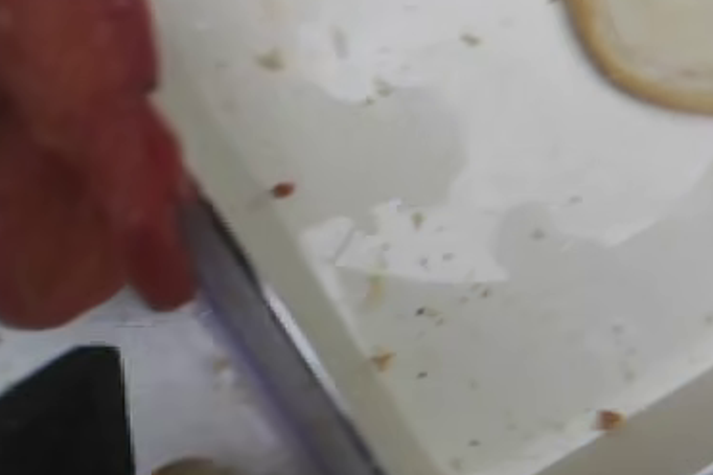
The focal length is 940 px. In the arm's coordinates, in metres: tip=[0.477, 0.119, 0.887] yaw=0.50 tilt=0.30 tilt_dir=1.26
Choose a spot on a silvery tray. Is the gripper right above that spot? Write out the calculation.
Silvery tray: at (478, 408)
Where the gripper would land: (361, 232)
Error right in the image: about 0.030 m
Error up in the image: about -0.048 m
Image right, in the arm's axes = (cos(yaw), sin(yaw)) = (cos(0.50), sin(0.50)) = (0.878, 0.479)
Image up, in the arm's axes = (-sin(yaw), cos(yaw)) = (-0.479, 0.878)
Move = error right * image right + error up * image up = 0.030 * (0.878, 0.479) + (-0.048) * (-0.479, 0.878) = (0.049, -0.028) m
Target = tip + move = (0.477, 0.119) + (0.049, -0.028) = (0.526, 0.091) m
Length of the move = sqrt(0.049^2 + (-0.028)^2) = 0.056 m
Lined up (within 0.02 m)? 0.056 >= 0.02, so no
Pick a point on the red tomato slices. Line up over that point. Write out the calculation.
Red tomato slices: at (8, 100)
Where the gripper would land: (361, 232)
Error right in the image: about -0.066 m
Error up in the image: about 0.036 m
Image right, in the arm's axes = (cos(yaw), sin(yaw)) = (cos(0.50), sin(0.50)) = (0.878, 0.479)
Image up, in the arm's axes = (-sin(yaw), cos(yaw)) = (-0.479, 0.878)
Move = error right * image right + error up * image up = -0.066 * (0.878, 0.479) + 0.036 * (-0.479, 0.878) = (-0.075, 0.000) m
Target = tip + move = (0.477, 0.119) + (-0.075, 0.000) = (0.402, 0.119) m
Length of the move = sqrt((-0.075)^2 + 0.000^2) = 0.075 m
Lined up already (within 0.02 m)? 0.075 >= 0.02, so no
